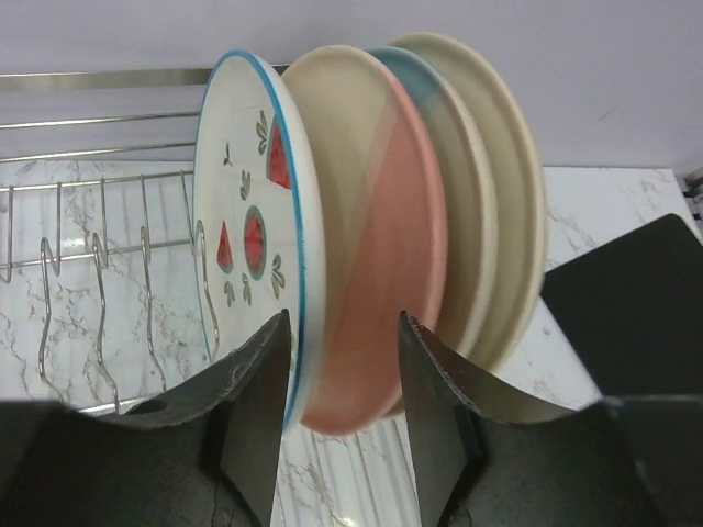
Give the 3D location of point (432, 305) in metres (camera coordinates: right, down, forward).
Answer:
(0.032, 0.016, 0.169)

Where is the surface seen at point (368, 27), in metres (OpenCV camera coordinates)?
(0.012, -0.151, 0.273)

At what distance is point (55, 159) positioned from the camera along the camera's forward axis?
0.351 metres

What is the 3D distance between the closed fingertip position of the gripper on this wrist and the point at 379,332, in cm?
5.0

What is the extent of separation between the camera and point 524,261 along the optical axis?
17.3cm

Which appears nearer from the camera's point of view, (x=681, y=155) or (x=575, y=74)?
(x=575, y=74)

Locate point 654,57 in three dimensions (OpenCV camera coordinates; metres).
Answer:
(0.234, -0.159, 0.326)

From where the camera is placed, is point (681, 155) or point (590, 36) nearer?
point (590, 36)

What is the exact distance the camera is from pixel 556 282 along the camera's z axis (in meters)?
0.404

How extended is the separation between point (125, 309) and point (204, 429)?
0.302m

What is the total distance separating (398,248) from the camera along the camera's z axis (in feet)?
0.600

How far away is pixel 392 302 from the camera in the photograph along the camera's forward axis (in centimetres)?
18.7

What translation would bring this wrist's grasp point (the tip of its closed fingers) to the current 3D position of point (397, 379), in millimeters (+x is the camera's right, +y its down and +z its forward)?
(22, 29, 36)

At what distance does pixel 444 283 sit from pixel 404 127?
0.221 ft

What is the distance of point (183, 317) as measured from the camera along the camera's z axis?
0.329 meters

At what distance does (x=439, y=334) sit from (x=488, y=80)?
0.111 meters

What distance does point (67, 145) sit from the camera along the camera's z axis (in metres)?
0.331

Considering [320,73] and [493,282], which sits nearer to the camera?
[493,282]

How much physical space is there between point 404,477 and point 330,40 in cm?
31.2

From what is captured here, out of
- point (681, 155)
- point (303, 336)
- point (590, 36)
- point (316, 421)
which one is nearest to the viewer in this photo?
point (303, 336)

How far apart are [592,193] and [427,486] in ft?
1.480

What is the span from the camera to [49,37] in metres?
0.253

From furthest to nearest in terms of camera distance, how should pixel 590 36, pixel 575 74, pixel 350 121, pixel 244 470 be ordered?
1. pixel 575 74
2. pixel 590 36
3. pixel 350 121
4. pixel 244 470

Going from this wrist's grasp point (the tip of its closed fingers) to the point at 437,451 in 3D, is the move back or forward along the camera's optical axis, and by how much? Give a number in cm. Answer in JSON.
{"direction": "back", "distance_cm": 6.3}

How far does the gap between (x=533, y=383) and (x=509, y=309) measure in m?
0.221

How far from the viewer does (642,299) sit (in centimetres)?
41.5

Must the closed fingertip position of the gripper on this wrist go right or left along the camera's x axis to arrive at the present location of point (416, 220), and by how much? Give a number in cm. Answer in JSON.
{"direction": "right", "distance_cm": 2.9}
